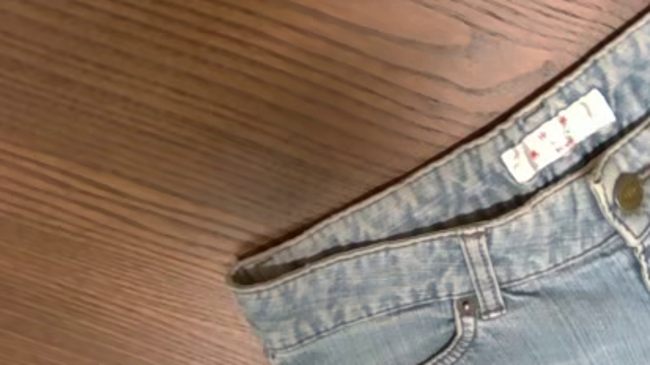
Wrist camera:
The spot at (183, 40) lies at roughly 23 cm from the camera.
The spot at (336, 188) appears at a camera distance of 25 cm.
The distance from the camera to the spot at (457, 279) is 26 cm.
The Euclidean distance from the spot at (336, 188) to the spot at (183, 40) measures 10 cm.
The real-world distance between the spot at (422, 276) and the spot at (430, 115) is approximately 8 cm.
